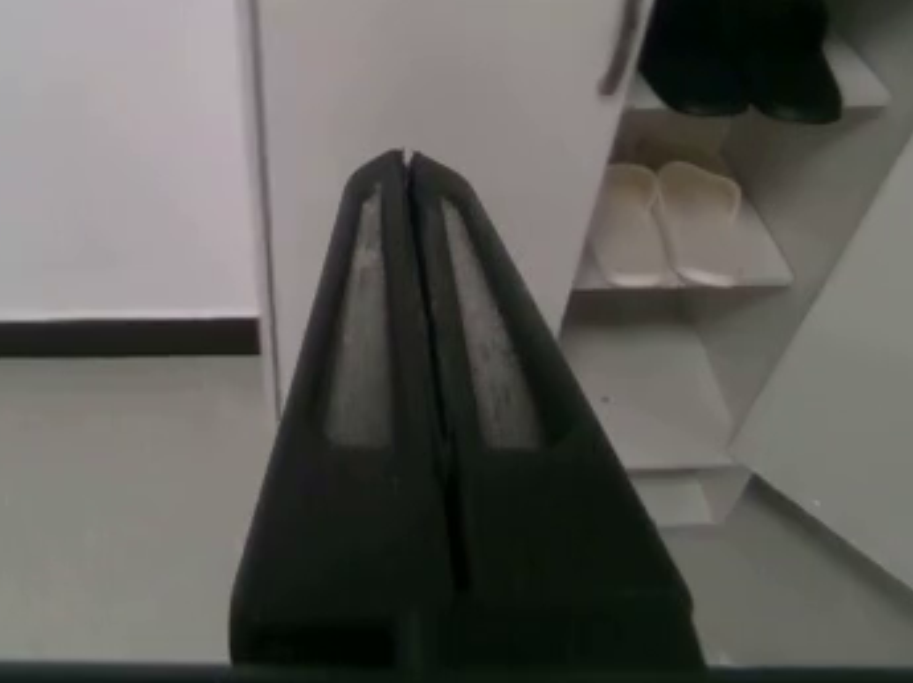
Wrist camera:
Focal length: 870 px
Sliding the white slipper at pixel (699, 194) straight sideways out of the frame, which way is the longer trip, left or right?
Answer: left
Rotating the image by a full turn, which half holds the white slipper at pixel (699, 194), right or left?
Answer: right
